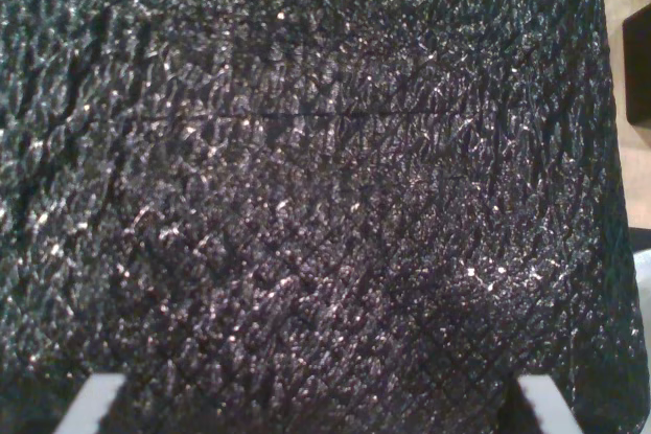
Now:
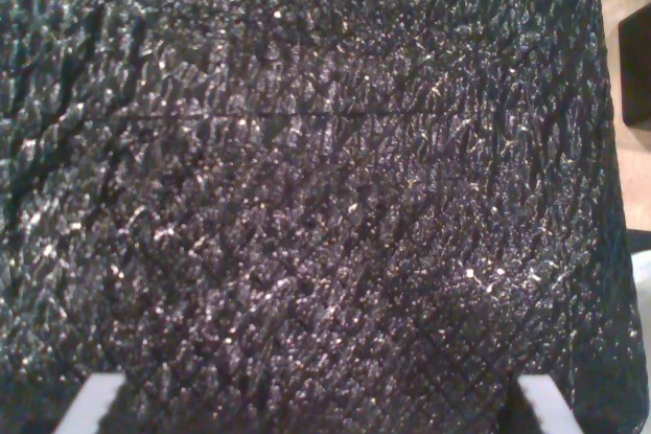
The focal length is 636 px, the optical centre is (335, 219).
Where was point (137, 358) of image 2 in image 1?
[142, 355]
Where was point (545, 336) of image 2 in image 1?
[546, 334]
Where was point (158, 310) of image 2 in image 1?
[163, 308]
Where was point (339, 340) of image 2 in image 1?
[341, 338]
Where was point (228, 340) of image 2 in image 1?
[232, 338]
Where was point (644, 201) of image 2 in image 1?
[647, 199]
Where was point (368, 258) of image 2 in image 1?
[370, 257]
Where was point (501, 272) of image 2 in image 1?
[502, 271]
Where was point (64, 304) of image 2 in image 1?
[71, 303]
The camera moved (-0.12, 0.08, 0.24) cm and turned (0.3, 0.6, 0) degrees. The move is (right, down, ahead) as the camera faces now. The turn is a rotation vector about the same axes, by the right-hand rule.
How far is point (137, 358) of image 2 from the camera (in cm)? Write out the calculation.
In image 1: (142, 355)
Lens distortion: small
With the camera's turn undone = (142, 355) rotated by (-0.3, -0.6, 0) degrees = (134, 359)
Parallax in x = 134 - 137 = -3 px, too small to triangulate
Depth by eye ≈ 17.3 cm
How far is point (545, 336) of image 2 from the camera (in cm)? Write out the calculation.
In image 1: (546, 334)
Lens distortion: small
With the camera's turn undone = (546, 334) rotated by (-0.3, -0.6, 0) degrees = (539, 337)
Parallax in x = 539 - 545 = -6 px, too small to triangulate
Depth by eye ≈ 21.5 cm
